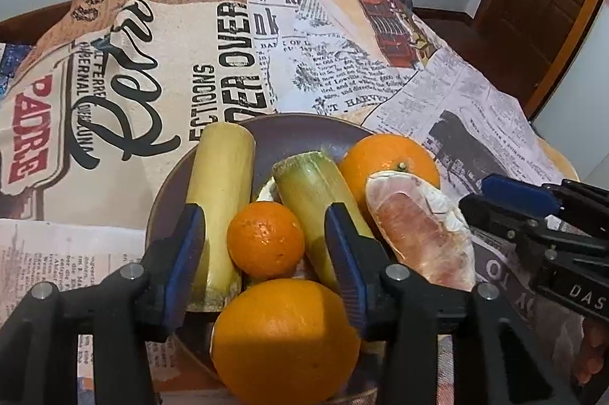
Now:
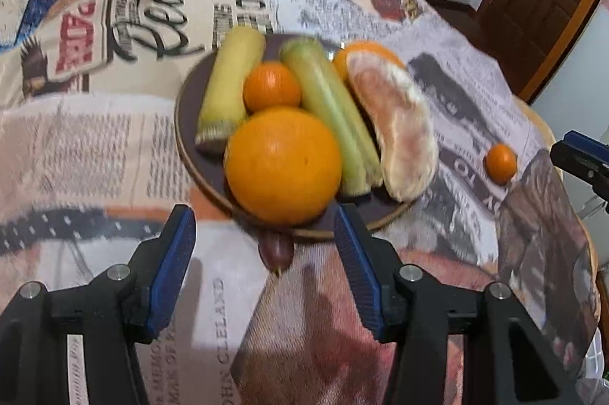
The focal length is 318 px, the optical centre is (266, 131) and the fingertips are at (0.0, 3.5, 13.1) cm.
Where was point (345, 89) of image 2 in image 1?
[360, 217]
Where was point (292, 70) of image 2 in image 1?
[291, 204]
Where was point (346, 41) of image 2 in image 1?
[355, 113]
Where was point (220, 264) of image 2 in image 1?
out of view
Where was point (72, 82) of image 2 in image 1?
[27, 197]
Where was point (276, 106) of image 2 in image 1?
[273, 278]
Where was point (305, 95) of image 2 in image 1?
[310, 242]
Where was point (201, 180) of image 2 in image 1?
[184, 349]
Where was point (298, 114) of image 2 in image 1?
[301, 292]
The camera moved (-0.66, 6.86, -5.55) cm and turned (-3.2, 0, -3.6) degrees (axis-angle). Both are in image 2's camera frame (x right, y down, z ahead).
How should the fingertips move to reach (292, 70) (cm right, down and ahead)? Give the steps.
Same point in image 1: (291, 204)
Lens distortion: small
Corrected for the turn = (291, 204) rotated by (3.2, 0, 3.6) degrees = (287, 187)
Shift in y = 187 - 70 = 117 px
Pixels from centre = 187 - 131 = 56 px
Depth = (focal length × move down - pixels from centre × move ahead) / shift = (318 × 6.86 - 56 × (-5.55)) / 117 = (2181.48 - (-310.8)) / 117 = 2492.28 / 117 = 21.3 cm
Right of the camera = (x - centre x) × depth / focal length = (292 - 266) × 21.3 / 318 = 1.7 cm
Down from the camera = (y - centre y) × depth / focal length = (70 - 131) × 21.3 / 318 = -4.1 cm
Offset = (right, down, depth) - fingertips = (1.7, -4.1, 21.3) - (0.0, 3.5, 13.1) = (1.7, -7.6, 8.2) cm
Between the fingers? no
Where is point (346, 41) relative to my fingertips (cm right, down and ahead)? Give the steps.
Same point in image 1: (355, 113)
Lens distortion: small
Corrected for the turn = (355, 113) rotated by (3.2, 0, 3.6) degrees = (357, 101)
Shift in y = 101 - 41 = 60 px
Pixels from centre = 101 - 131 = -30 px
Depth = (focal length × move down - pixels from centre × move ahead) / shift = (318 × 6.86 - (-30) × (-5.55)) / 60 = (2181.48 - 166.5) / 60 = 2014.98 / 60 = 33.6 cm
Right of the camera ≈ 8.8 cm
Down from the camera ≈ -10.0 cm
Offset = (right, down, depth) - fingertips = (8.8, -10.0, 33.6) - (0.0, 3.5, 13.1) = (8.8, -13.5, 20.5) cm
Between the fingers? no
